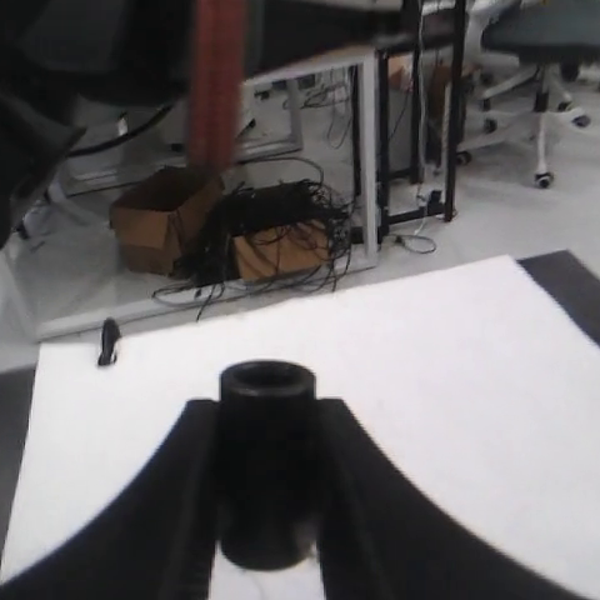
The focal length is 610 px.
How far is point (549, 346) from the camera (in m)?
0.647
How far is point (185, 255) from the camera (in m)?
2.109
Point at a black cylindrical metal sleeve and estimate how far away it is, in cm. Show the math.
Position in the image: (266, 474)
Opposite edges: (268, 360), (268, 570)
Size in pixels = 570 - 360 = 210 px
True size: about 3.6 cm
Distance from the camera = focal length * true size / size in pixels = 610 * 3.6 / 210 = 10.5 cm
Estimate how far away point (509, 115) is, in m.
2.637
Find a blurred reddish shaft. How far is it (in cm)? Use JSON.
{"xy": [219, 74], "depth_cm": 9.9}
